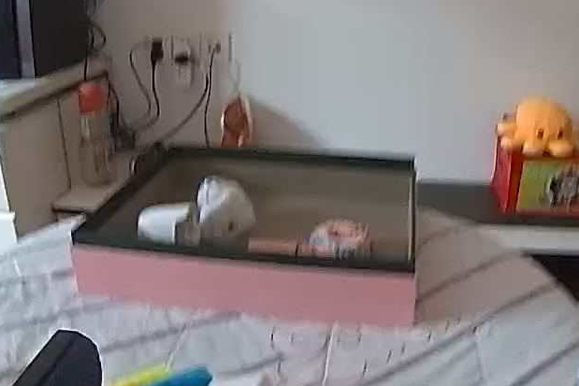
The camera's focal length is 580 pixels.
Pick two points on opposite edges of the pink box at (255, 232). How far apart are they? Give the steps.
Actual size ≈ 30.7 cm
Endpoints: (84, 222), (414, 243)
Size in the image = √((414 - 84)² + (243 - 222)²) = 331 px
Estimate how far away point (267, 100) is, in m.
1.558
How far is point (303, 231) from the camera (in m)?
0.570
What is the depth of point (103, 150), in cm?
137.2
